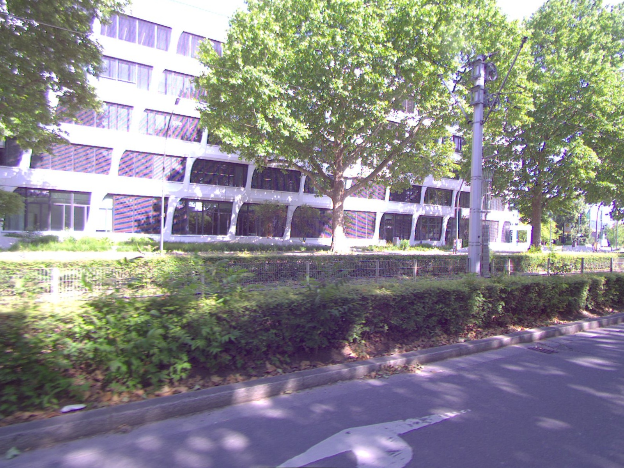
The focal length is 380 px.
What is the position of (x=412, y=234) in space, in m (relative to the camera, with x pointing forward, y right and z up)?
(48.19, 12.56, -0.02)

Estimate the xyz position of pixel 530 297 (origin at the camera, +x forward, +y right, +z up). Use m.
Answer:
(7.28, 4.09, -1.15)

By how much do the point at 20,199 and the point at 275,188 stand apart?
20844mm

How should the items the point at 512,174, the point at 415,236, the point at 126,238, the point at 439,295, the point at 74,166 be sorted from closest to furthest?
1. the point at 439,295
2. the point at 126,238
3. the point at 74,166
4. the point at 512,174
5. the point at 415,236

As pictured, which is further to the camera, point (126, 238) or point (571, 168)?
point (571, 168)

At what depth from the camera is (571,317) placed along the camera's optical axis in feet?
24.2

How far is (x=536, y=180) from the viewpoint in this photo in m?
39.7

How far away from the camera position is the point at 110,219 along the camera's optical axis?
3067cm

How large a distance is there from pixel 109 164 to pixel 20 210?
6.88m

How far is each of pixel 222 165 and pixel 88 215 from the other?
11824mm

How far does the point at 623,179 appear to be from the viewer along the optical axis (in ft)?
110

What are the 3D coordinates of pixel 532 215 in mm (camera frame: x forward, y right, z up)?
(41608, 23587, 1943)

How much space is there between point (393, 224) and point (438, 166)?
12879 millimetres

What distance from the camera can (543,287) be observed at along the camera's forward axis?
294 inches

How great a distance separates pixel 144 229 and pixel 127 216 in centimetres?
164

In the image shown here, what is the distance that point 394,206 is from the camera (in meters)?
46.2

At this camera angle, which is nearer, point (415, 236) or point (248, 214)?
point (248, 214)

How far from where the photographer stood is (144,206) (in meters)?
32.0

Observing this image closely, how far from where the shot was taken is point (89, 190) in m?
29.9

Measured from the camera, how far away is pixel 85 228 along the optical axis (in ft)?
97.0

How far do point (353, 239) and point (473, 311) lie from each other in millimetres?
36805

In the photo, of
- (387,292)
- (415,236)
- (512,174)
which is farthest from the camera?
(415,236)

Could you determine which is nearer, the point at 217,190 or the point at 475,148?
the point at 475,148
